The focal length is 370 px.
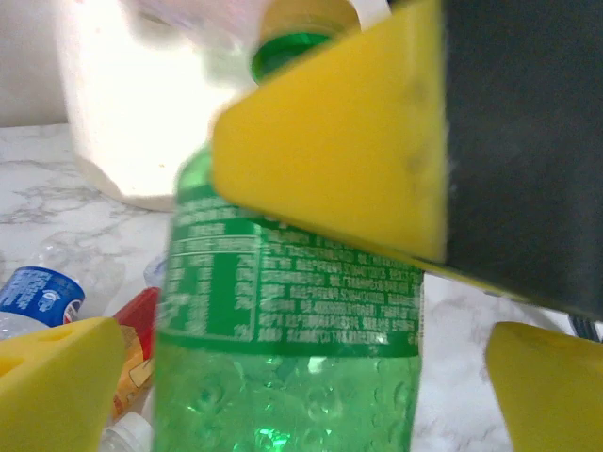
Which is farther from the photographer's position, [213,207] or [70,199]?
[70,199]

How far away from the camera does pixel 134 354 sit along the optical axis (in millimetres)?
267

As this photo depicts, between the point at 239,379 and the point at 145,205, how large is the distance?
424 millimetres

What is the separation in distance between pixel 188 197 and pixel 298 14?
0.206 ft

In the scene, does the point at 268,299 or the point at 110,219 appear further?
the point at 110,219

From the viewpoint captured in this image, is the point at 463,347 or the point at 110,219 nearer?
the point at 110,219

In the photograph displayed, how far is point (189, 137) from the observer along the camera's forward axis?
38.7cm

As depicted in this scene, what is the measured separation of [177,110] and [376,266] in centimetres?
34.3

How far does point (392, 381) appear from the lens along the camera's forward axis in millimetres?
70

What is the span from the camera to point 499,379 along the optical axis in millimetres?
90

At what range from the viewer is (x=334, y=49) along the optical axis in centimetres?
4.9

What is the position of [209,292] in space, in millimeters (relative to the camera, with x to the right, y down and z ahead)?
(-16, 12, 66)

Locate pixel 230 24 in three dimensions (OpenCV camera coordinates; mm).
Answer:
(-60, -170, 312)

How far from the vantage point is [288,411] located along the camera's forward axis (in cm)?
6.4

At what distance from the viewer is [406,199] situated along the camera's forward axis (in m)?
0.046

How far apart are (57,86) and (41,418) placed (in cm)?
55.5

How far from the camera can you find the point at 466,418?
386 mm
